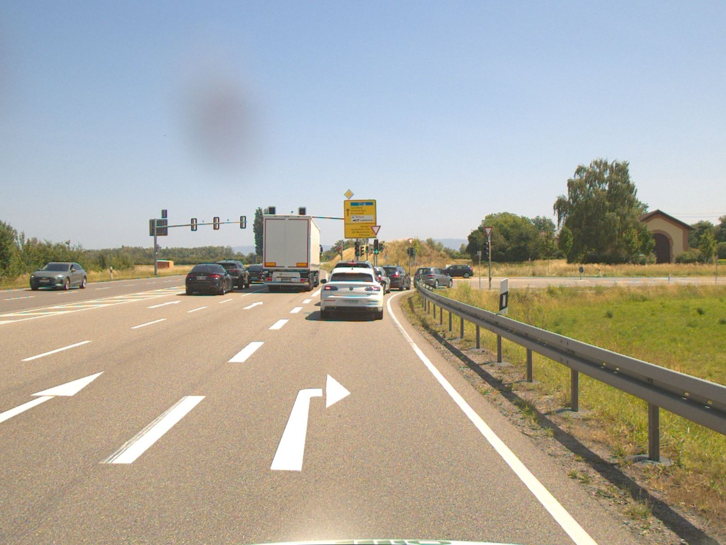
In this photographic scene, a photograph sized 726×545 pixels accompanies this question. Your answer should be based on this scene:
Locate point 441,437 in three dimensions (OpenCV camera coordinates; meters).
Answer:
(0.71, 1.43, 6.67)

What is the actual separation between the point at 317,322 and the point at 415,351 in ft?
21.3

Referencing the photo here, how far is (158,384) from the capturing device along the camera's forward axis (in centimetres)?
938

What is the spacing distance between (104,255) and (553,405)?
224 ft

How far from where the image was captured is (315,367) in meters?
11.2

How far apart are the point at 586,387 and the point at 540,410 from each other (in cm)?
153

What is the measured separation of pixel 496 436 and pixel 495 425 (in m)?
0.51

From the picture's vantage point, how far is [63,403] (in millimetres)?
8026

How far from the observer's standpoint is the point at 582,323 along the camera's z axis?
39557 mm

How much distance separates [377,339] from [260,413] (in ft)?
25.7

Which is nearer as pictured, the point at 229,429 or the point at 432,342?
the point at 229,429

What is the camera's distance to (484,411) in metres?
7.82

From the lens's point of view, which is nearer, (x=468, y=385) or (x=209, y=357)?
(x=468, y=385)

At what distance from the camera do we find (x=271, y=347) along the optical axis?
13590 mm

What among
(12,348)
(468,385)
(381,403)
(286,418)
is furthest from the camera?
(12,348)

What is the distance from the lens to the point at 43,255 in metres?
56.0

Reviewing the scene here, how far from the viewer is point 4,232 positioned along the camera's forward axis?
147 feet

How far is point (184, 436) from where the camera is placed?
21.6 ft

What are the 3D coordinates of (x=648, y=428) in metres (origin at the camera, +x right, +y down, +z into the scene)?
(2.54, 1.32, 6.55)

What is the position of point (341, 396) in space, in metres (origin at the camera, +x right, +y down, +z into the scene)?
(-0.25, 1.39, 8.61)

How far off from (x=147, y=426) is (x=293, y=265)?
32.2 meters

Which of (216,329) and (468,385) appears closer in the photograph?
(468,385)

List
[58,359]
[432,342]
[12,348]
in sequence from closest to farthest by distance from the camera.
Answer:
[58,359] < [12,348] < [432,342]
